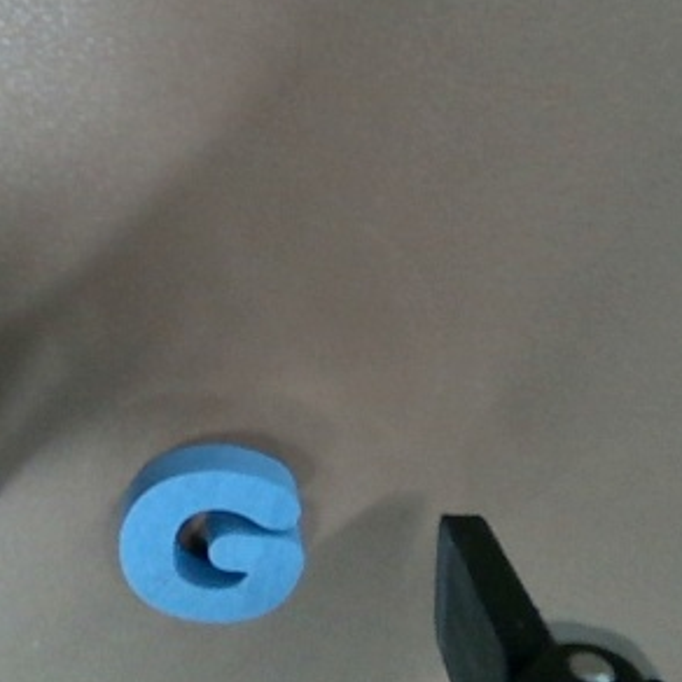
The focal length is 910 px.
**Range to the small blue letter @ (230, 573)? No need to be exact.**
16cm.

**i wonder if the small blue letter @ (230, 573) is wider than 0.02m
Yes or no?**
Yes.

